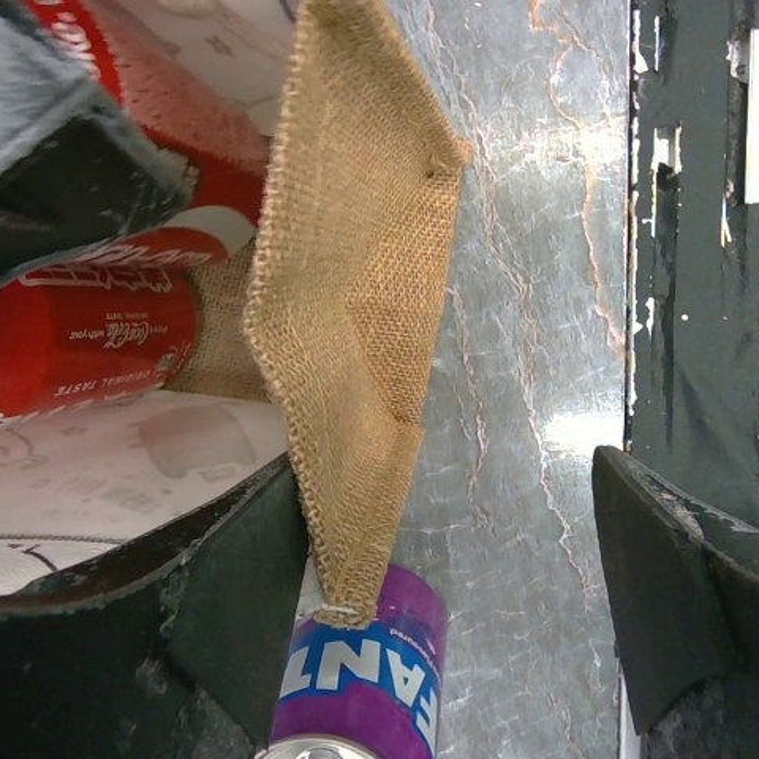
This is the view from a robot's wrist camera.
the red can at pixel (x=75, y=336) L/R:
left
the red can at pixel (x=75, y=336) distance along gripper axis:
4.9 centimeters
